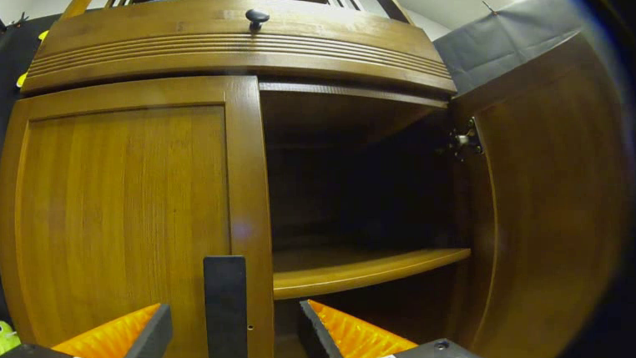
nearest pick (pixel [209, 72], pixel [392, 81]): Pixel [209, 72]
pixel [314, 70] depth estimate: 24.7 cm
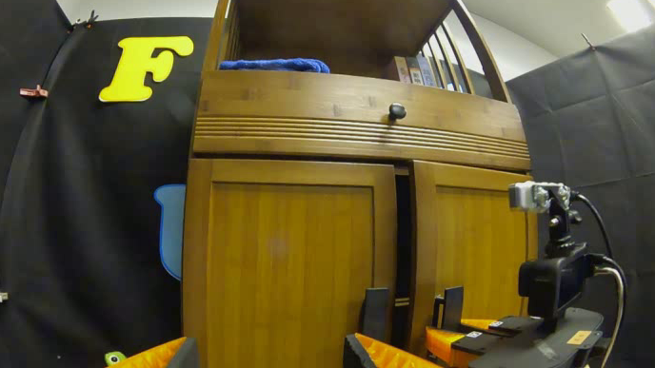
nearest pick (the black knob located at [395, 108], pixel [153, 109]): The black knob located at [395, 108]
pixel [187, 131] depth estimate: 81.1 cm
